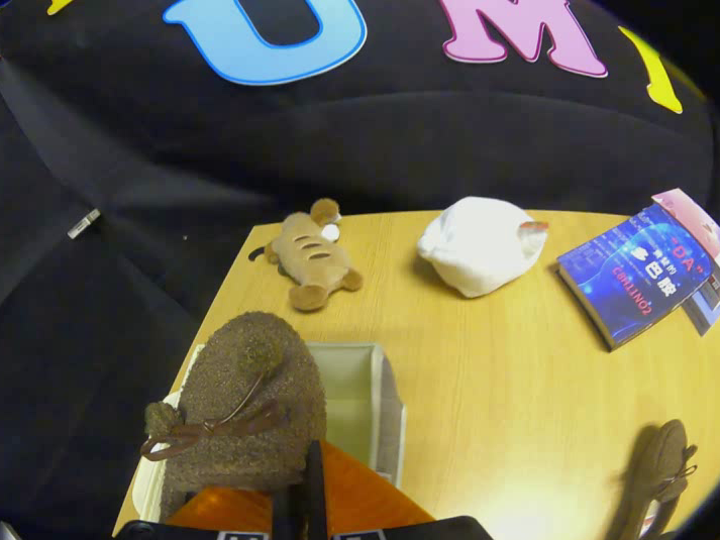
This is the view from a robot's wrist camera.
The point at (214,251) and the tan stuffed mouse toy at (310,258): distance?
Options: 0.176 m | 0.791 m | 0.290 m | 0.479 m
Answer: 0.479 m
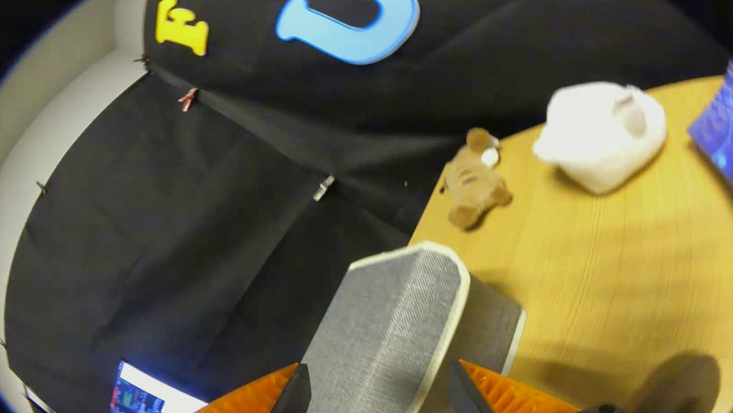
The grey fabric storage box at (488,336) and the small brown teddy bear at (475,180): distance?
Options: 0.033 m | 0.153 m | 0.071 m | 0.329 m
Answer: 0.329 m
